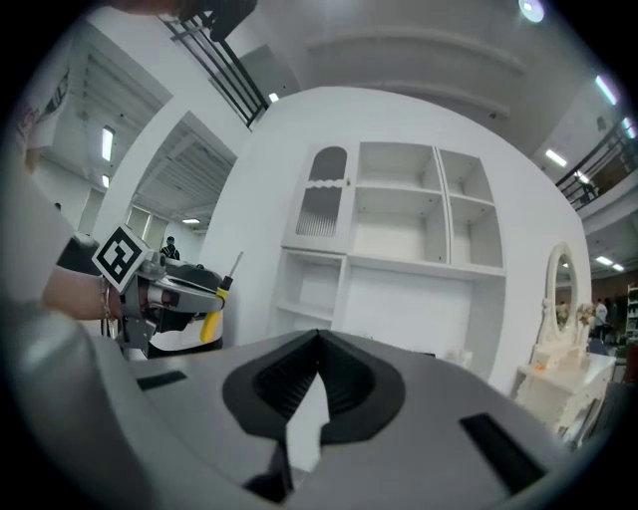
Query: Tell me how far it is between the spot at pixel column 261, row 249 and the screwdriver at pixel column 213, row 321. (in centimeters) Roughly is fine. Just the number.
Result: 85
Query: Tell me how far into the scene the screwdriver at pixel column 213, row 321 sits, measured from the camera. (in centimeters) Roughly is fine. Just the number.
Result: 20
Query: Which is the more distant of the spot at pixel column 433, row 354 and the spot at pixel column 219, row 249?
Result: spot at pixel column 219, row 249
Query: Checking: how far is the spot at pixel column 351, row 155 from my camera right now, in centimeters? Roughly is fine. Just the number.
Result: 66
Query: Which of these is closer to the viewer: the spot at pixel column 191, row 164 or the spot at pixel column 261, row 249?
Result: spot at pixel column 261, row 249
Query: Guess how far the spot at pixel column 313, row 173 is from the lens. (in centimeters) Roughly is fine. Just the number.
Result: 70
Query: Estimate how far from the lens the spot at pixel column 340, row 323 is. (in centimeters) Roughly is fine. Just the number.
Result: 63
